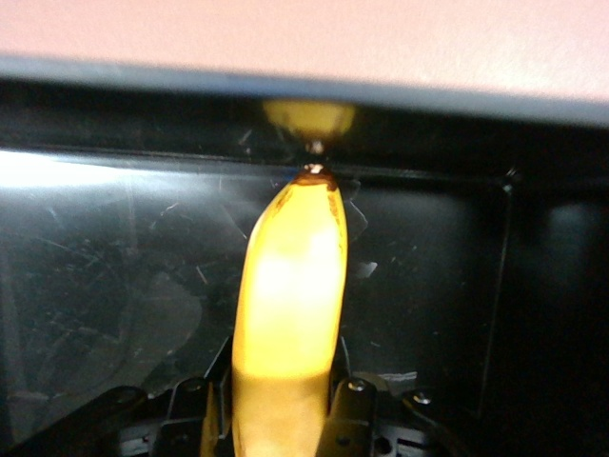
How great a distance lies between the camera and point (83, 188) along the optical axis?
160mm

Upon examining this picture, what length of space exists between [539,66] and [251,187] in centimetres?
13.3

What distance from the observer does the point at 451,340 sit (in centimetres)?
17.0

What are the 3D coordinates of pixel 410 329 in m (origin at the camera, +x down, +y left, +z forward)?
(0.045, -0.047, 0.169)

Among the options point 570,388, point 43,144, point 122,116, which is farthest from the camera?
point 43,144

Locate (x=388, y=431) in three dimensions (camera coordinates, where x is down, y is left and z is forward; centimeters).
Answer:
(5.8, -2.4, 10.7)

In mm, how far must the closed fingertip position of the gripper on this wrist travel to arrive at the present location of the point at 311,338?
48

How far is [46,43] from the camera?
0.501ft

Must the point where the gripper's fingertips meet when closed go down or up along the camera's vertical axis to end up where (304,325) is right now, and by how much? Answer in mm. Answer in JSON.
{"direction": "up", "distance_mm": 31}

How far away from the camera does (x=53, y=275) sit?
165 mm

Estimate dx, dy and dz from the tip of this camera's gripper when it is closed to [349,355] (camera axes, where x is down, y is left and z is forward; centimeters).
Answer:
(-0.5, -3.0, 0.7)

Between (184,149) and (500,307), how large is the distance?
155 millimetres

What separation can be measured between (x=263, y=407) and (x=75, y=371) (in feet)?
0.346

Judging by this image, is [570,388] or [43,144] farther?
[43,144]

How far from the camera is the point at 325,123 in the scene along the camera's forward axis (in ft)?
0.346

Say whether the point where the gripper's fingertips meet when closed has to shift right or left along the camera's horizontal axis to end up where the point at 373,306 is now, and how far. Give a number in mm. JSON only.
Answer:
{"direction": "right", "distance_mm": 40}

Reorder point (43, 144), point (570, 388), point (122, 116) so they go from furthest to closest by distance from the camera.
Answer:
1. point (43, 144)
2. point (570, 388)
3. point (122, 116)

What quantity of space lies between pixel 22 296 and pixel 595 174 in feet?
0.781

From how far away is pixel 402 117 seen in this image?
9.4 cm

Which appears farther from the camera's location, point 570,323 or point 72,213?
point 72,213

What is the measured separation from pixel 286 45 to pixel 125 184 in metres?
0.091

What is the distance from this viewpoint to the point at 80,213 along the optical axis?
162mm

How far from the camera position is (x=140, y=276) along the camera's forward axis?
0.165m

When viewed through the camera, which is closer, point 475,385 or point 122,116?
point 122,116

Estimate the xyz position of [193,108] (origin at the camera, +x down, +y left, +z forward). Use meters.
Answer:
(-0.034, 0.031, 0.099)

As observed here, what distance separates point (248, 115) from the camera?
0.340ft

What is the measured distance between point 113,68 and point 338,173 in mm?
96
